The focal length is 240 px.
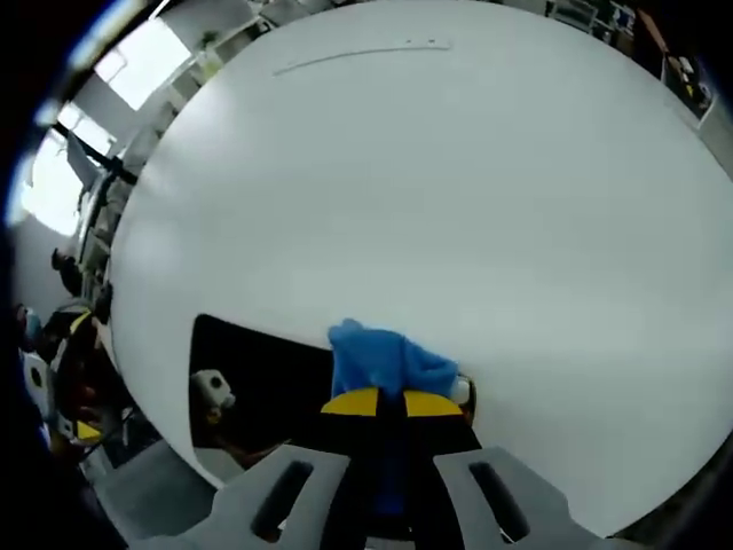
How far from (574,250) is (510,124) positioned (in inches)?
4.89

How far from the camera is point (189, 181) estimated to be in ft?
0.775

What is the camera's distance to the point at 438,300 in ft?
0.452

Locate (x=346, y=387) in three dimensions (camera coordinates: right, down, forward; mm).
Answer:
(-17, 55, 114)

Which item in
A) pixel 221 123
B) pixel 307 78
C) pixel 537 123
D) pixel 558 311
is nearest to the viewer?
pixel 558 311

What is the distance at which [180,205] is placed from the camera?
0.743 ft

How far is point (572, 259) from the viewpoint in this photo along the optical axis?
0.409ft

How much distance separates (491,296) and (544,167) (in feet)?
0.388

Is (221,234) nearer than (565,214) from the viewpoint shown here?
No

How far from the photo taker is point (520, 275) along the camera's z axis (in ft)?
0.429

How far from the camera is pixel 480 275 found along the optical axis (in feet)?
0.446

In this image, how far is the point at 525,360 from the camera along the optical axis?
0.388 ft

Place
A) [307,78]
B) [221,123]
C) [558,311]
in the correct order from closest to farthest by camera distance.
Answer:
[558,311] → [307,78] → [221,123]

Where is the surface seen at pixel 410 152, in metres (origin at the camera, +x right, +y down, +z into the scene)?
(0.024, -0.099, 0.168)

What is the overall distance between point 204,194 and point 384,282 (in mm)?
242

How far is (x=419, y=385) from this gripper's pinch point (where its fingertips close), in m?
0.022

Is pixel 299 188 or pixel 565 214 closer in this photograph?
pixel 565 214

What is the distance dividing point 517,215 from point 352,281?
0.118 m

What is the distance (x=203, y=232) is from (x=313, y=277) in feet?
0.498

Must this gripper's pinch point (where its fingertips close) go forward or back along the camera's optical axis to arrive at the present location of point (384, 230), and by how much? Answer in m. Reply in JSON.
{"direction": "forward", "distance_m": 0.027}

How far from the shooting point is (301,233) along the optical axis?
0.168 m

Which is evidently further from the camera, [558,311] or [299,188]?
[299,188]

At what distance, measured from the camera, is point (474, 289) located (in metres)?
0.135

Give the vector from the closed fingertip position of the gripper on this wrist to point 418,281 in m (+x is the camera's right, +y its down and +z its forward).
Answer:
(0.012, -0.055, 0.015)

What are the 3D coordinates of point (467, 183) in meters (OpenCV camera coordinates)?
(0.062, -0.068, 0.152)

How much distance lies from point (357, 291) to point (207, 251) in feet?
0.527

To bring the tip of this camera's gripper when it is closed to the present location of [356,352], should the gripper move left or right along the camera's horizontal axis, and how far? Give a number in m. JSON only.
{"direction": "left", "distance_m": 0.023}
